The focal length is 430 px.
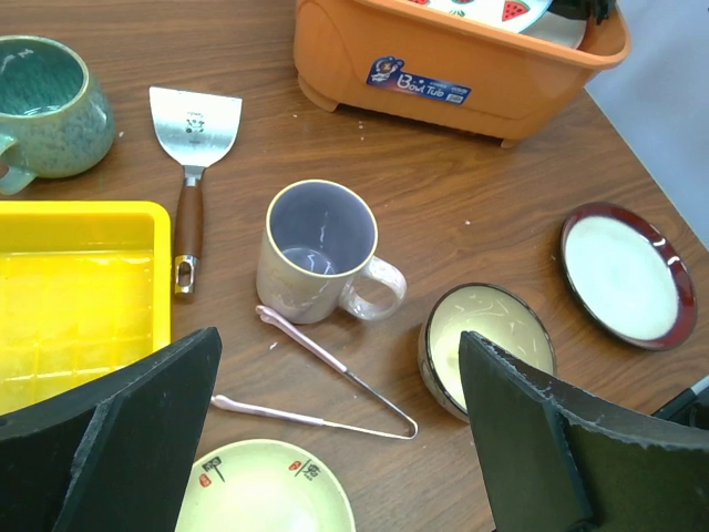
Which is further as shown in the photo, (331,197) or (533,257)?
(533,257)

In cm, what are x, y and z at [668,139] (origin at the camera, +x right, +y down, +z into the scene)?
(49.0, -20.8, 68.1)

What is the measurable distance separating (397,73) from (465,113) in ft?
0.356

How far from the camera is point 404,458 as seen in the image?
1.260 ft

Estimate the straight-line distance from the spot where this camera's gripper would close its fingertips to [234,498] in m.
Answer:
0.251

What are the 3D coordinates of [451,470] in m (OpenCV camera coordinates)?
(0.082, 0.183, 0.391)

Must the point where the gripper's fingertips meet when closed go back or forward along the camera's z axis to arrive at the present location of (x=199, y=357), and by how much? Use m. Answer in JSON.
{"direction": "back", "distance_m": 0.020}

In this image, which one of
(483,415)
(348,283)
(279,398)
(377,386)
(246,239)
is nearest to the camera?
(483,415)

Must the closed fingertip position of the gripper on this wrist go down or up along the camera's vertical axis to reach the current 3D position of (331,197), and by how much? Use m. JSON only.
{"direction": "up", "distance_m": 0.083}

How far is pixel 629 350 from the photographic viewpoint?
0.510 meters

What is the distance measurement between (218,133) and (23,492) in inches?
17.47

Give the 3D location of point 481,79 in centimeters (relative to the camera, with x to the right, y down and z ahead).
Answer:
(13.3, -21.0, 47.5)

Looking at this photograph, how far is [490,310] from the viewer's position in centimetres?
42.6

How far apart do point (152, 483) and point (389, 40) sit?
0.440m

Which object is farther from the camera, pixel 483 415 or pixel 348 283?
pixel 348 283

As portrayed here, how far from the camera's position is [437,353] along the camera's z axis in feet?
1.379

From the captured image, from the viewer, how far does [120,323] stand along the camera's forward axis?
363 millimetres

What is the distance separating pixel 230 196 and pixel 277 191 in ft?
0.162

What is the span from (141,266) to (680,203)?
2.566 feet

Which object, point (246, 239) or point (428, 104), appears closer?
point (246, 239)

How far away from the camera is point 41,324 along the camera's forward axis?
1.136ft

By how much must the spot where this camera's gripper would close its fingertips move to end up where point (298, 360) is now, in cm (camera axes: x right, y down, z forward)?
(-4.9, 5.9, 24.7)

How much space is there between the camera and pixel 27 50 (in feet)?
1.203

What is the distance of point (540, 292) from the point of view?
509 mm

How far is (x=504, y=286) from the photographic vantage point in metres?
0.498

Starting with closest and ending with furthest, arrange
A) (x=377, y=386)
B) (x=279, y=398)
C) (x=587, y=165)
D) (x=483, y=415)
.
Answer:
(x=483, y=415), (x=279, y=398), (x=377, y=386), (x=587, y=165)
